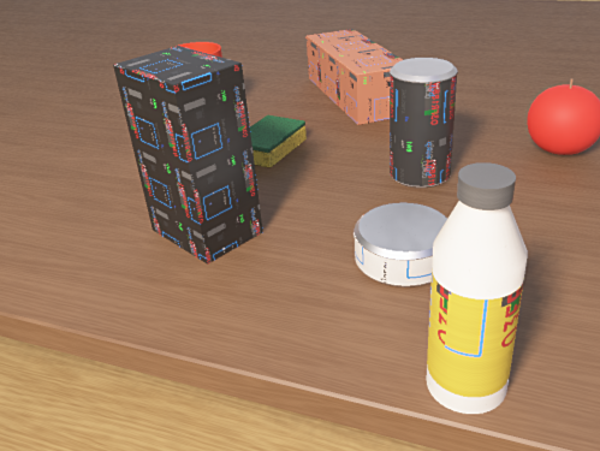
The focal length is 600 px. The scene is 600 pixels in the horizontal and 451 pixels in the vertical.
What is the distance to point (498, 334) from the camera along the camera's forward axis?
1.134 feet

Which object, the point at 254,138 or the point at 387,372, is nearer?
the point at 387,372

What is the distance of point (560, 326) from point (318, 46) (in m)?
0.564

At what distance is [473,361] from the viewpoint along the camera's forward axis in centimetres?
35.6

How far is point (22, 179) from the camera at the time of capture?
710mm

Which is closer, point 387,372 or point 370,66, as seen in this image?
point 387,372

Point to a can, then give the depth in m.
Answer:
(421, 122), 0.582 m

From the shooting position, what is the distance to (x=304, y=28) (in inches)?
47.42

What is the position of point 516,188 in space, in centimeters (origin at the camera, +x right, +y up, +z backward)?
(22.5, 3.9, -61.2)

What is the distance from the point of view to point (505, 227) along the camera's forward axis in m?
0.319

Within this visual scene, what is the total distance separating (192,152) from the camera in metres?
0.484

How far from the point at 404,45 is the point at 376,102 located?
35.1cm

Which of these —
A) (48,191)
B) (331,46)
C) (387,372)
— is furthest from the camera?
(331,46)

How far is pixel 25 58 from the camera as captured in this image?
1.143 m

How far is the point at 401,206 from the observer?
53.2cm

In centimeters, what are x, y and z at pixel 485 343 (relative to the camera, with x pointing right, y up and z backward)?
(10.8, -6.9, -34.8)

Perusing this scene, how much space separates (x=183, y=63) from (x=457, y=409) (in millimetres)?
338

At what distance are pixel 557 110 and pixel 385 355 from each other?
361mm

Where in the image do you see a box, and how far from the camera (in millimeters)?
(192, 148), 483 millimeters

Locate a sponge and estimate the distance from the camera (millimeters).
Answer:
[275, 138], 696 millimeters
